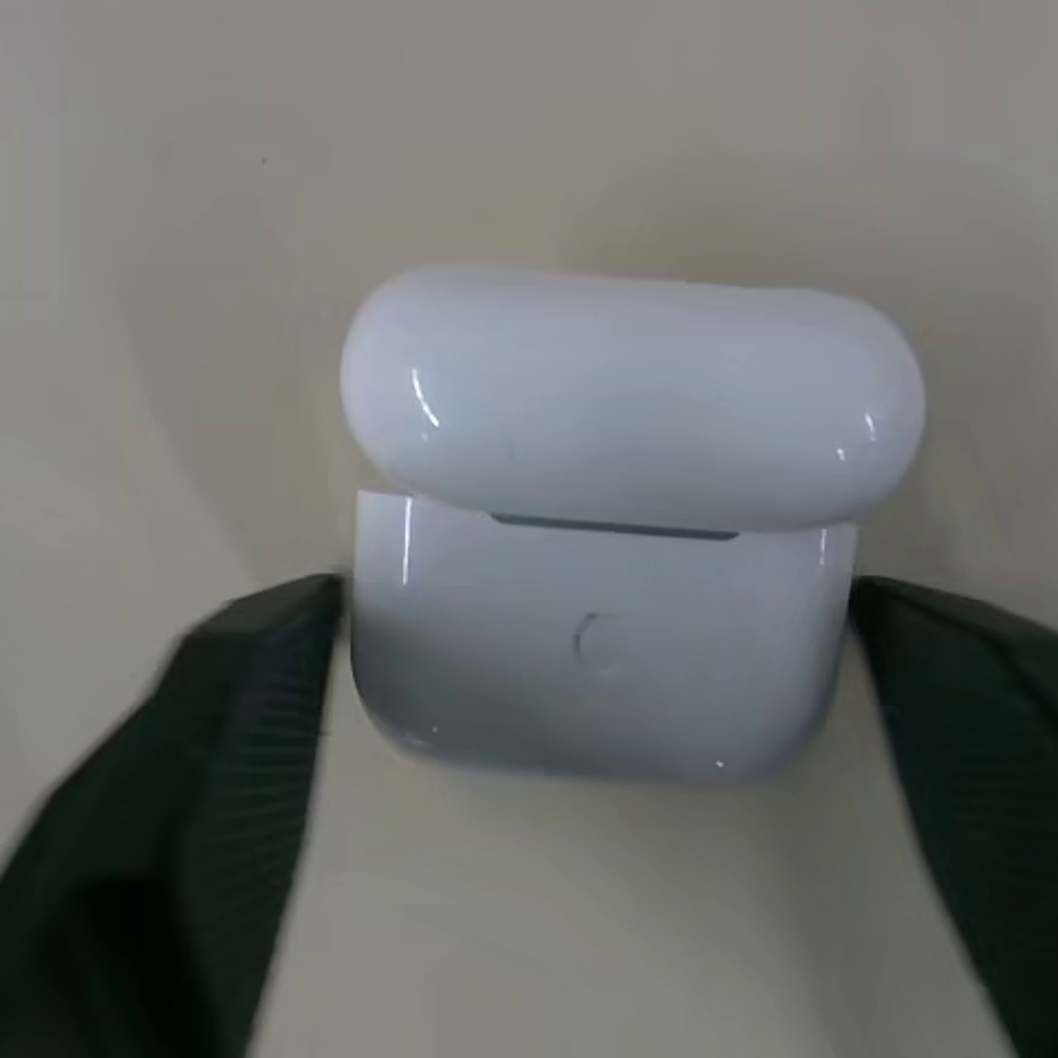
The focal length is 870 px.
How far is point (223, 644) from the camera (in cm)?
7.5
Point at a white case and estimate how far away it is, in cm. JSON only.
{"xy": [633, 397], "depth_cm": 7.3}
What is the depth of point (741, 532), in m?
0.081
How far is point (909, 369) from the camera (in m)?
0.075
